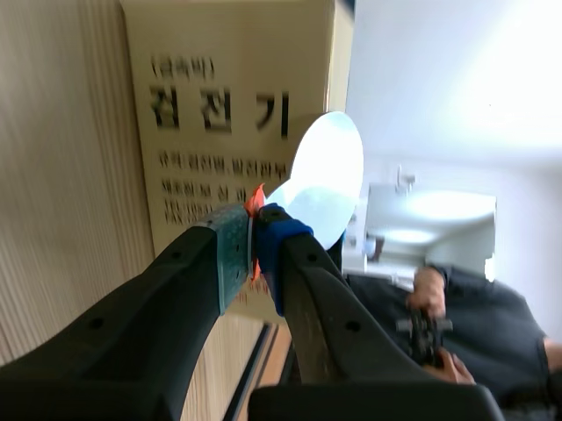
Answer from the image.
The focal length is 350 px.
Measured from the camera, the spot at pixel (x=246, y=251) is eleven centimetres away.
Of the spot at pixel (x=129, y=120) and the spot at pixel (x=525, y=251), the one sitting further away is the spot at pixel (x=525, y=251).
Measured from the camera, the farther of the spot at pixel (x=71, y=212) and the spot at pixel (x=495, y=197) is the spot at pixel (x=495, y=197).
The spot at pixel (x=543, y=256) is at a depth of two hundred twenty centimetres.
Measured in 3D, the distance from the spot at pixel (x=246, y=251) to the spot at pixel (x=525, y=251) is two hundred sixty-seven centimetres.
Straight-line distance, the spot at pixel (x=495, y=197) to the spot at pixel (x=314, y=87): two hundred sixty-two centimetres.
